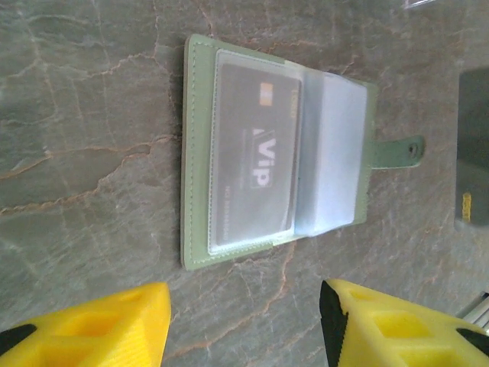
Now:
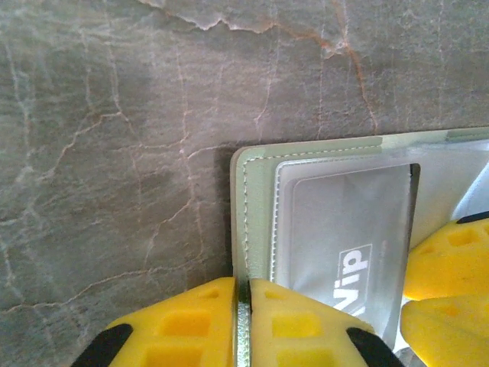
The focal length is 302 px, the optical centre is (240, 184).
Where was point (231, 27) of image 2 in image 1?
out of view
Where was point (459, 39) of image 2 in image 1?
out of view
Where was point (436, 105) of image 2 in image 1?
[265, 18]
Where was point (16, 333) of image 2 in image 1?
out of view
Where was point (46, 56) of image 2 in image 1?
out of view
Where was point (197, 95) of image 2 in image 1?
out of view
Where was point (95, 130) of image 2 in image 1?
out of view
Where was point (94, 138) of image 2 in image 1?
out of view
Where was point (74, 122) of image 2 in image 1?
out of view
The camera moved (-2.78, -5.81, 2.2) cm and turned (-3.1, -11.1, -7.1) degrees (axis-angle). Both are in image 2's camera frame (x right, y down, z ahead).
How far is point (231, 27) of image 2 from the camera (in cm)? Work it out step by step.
Same point in image 1: out of view, so can't triangulate
Estimated depth ≈ 7.9 cm
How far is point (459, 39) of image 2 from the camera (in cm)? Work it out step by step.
Same point in image 1: out of view, so can't triangulate
Estimated depth ≈ 11.9 cm
